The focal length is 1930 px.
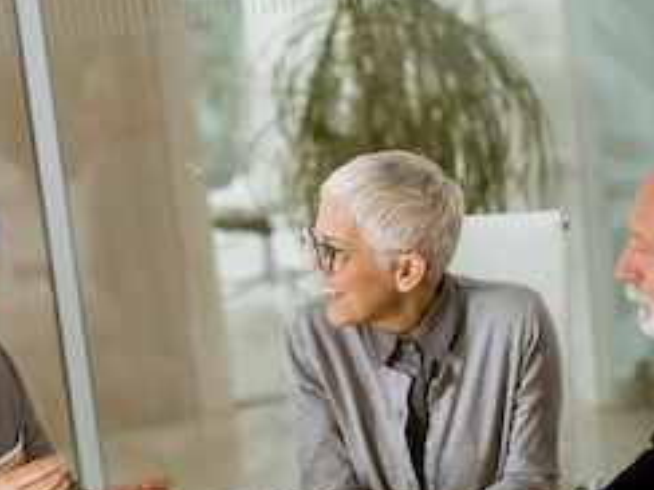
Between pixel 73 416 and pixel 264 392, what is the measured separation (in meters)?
0.51

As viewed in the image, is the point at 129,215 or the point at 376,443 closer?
the point at 376,443

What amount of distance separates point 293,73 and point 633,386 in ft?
4.21

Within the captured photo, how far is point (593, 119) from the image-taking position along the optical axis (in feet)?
16.9

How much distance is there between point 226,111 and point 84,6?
0.44 meters

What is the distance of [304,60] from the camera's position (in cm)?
490

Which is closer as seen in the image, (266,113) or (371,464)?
(371,464)

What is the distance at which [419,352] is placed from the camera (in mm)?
3094

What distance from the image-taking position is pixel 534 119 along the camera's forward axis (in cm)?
507

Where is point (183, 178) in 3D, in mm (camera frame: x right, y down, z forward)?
(-360, -169, 4859)

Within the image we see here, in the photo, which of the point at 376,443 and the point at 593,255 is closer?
the point at 376,443

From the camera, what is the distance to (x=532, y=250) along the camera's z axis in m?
3.53

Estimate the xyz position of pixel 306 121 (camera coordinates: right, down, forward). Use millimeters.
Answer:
(-52, -310, 4903)

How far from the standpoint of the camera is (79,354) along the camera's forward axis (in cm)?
481

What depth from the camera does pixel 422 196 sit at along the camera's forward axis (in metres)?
3.05

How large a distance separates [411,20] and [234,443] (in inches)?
46.2

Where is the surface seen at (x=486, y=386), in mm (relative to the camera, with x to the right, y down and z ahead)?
(249, 224, 3065)

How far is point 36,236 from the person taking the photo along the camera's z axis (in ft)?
15.6

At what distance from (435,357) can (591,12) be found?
2249 mm

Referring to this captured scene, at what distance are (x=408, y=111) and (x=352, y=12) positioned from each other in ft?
0.94

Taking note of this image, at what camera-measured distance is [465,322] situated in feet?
10.2
